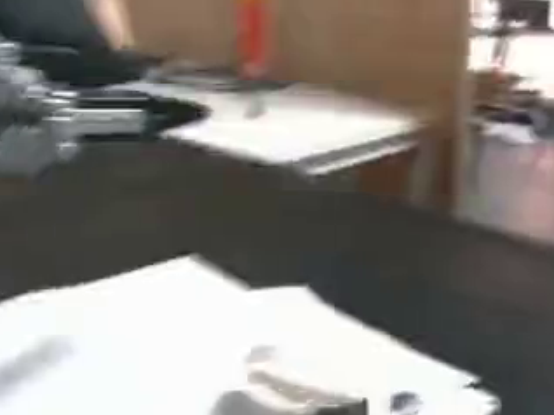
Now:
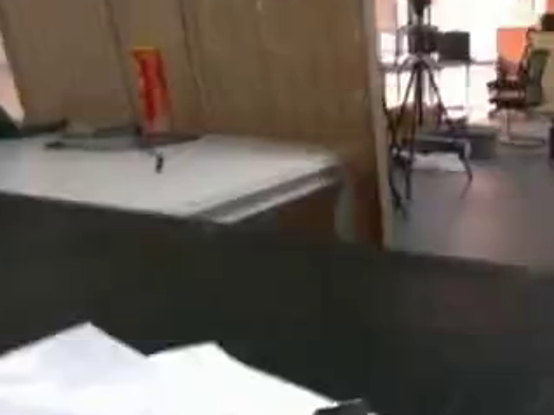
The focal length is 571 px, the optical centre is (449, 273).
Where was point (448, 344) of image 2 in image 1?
[513, 318]
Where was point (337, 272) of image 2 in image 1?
[415, 237]
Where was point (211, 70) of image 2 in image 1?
[307, 20]
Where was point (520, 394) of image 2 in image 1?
out of view
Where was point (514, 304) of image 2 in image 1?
out of view
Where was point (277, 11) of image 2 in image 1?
out of view
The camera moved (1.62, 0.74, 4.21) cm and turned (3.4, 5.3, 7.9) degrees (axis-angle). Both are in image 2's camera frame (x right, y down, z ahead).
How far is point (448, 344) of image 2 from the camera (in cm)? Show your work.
Match in image 1: (513, 318)
Lens distortion: small
Without the rotation = (513, 318) rotated by (-3.4, -5.3, -7.9) degrees = (468, 346)
Disparity in x = 468 - 448 = 20 px
Pixels from centre = 468 - 449 = 19 px
Depth = (focal length × move right - pixels from centre × move ahead) / disparity = (571 × 1.62 - 19 × 4.21) / 20 = (925.02 - 79.99) / 20 = 845.03 / 20 = 42.3 cm
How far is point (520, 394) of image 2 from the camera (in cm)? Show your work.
Match in image 1: out of view, so can't triangulate
Estimated depth ≈ 35.9 cm
